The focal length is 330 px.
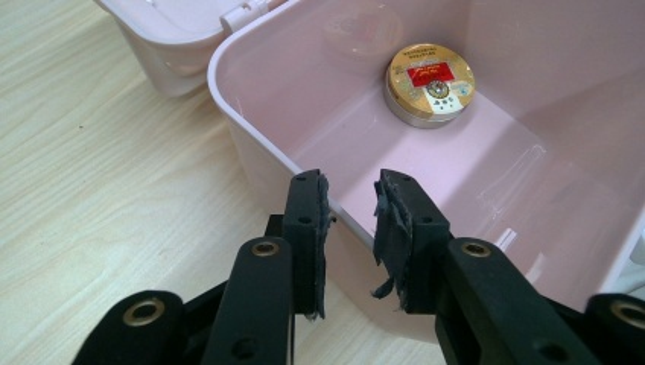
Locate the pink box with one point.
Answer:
[251, 114]

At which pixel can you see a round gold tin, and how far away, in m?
(429,84), 0.258 m

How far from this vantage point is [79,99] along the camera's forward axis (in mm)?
262

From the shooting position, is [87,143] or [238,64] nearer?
[238,64]

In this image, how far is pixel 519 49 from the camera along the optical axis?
24.1 cm

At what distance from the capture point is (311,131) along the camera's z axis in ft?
0.844

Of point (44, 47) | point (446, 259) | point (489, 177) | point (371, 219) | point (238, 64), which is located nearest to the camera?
point (446, 259)

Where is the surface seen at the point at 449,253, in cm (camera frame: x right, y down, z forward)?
(2.7, 1.5, 7.0)

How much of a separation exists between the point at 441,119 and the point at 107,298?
26.4 cm

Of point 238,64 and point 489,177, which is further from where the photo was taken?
point 489,177

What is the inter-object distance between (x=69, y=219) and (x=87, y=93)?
0.351 ft

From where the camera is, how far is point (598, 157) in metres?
0.243

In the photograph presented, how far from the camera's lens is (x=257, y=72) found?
0.174 meters

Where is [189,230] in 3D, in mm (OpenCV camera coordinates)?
(-92, 33, 227)

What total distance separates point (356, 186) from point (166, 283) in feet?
0.476

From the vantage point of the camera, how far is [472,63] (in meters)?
0.275

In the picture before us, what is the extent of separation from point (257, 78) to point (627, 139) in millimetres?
245

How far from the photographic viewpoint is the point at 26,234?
21.8 centimetres

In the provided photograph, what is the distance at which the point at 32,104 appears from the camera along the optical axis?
25.7cm
